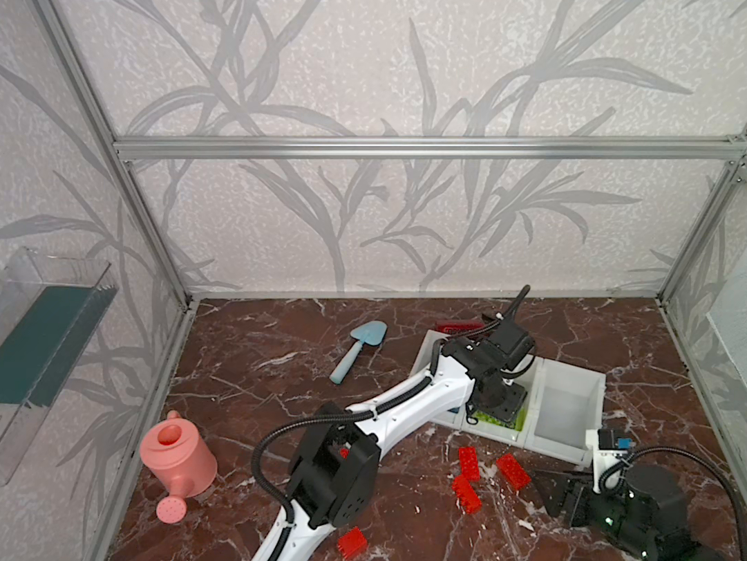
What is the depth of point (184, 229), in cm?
112.3
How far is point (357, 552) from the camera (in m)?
0.843
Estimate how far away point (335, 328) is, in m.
1.168
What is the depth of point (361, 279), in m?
1.239
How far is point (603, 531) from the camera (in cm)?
70.2
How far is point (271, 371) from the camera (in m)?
1.093
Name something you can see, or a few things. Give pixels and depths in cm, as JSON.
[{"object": "red lego slim", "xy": [465, 492], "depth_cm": 89.4}, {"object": "red lego", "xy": [353, 543], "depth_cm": 84.0}, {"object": "red lego upright", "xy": [470, 469], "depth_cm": 92.9}, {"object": "pink watering can", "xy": [175, 447], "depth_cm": 85.0}]
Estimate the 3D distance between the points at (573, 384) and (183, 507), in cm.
72.2
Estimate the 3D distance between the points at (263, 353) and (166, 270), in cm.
30.3
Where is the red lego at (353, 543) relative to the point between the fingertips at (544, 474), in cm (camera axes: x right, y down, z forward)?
-31.0, 12.0, 2.2
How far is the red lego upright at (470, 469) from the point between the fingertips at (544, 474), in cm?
15.5
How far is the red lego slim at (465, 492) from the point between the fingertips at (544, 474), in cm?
15.0
